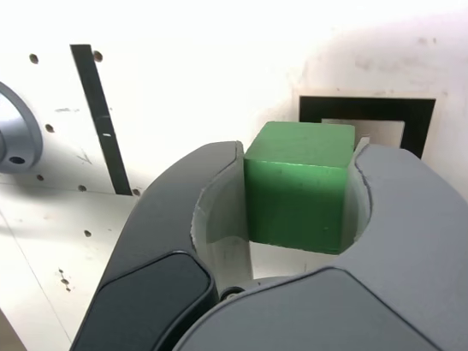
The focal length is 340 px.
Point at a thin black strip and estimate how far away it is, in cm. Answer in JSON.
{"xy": [82, 54], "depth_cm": 27.9}
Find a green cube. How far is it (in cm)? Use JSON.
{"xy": [282, 175], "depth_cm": 11.4}
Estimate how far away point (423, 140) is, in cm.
25.5
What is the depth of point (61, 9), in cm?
26.3
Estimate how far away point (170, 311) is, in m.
0.064
